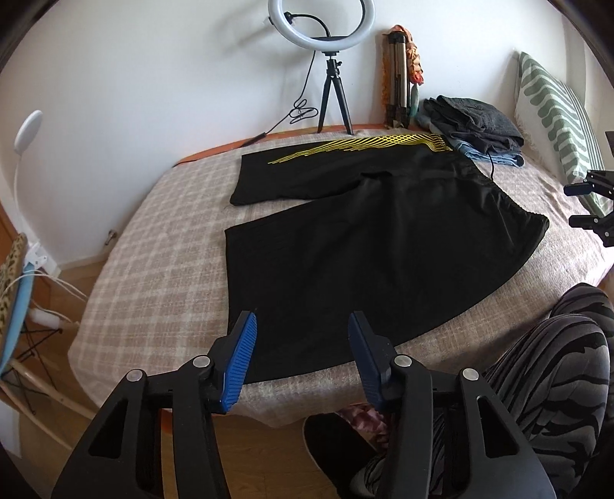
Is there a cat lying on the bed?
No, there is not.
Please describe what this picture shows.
A black long-sleeved garment is spread out on a bed with a checked cover, with gripper jaws in the foreground and a ring light on a tripod behind.
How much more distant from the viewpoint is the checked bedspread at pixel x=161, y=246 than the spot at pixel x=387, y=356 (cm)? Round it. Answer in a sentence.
With the spot at pixel x=387, y=356 set to zero depth, the checked bedspread at pixel x=161, y=246 sits at 24cm.
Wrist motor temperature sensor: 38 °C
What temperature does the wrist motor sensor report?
The wrist motor sensor reports 38 °C.
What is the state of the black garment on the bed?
The black garment is spread out mostly flat.
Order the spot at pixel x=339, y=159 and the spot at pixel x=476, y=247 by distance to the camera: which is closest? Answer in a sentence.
Weighing the spot at pixel x=339, y=159 against the spot at pixel x=476, y=247 for camera distance, the nearer is the spot at pixel x=476, y=247.
